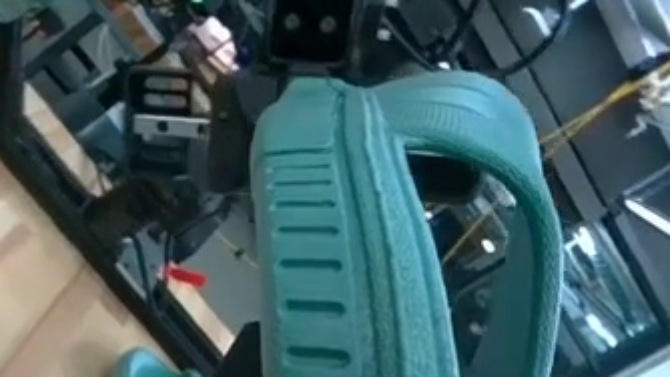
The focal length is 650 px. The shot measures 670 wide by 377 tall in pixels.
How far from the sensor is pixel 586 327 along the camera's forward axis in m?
5.015

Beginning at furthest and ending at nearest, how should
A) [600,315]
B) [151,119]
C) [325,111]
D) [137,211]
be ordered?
[600,315] > [137,211] > [151,119] > [325,111]

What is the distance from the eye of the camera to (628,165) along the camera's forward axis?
470.7cm

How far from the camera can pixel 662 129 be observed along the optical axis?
15.242 ft

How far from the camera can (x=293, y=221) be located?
79 millimetres

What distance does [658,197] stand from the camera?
4.739 meters

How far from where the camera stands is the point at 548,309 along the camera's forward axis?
116mm

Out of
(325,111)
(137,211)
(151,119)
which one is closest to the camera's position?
(325,111)

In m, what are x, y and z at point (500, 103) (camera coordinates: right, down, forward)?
(0.027, -0.014, 0.112)

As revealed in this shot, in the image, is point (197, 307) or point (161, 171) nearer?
point (161, 171)

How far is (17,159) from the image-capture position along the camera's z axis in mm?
615

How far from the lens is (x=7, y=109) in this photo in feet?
1.993

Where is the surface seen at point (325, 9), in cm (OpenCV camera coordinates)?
(-0.6, -8.9, 33.7)

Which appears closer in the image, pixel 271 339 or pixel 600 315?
pixel 271 339

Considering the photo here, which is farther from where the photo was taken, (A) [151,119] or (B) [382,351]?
(A) [151,119]

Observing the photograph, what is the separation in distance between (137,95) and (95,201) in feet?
1.187

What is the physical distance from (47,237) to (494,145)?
0.580 meters

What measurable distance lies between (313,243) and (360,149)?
0.015 metres

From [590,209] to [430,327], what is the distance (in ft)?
16.622

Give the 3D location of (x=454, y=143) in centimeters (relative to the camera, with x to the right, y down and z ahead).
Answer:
(1.7, -0.6, 10.0)

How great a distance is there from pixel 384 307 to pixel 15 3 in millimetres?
477

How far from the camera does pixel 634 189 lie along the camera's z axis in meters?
4.740

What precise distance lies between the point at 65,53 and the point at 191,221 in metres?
2.730
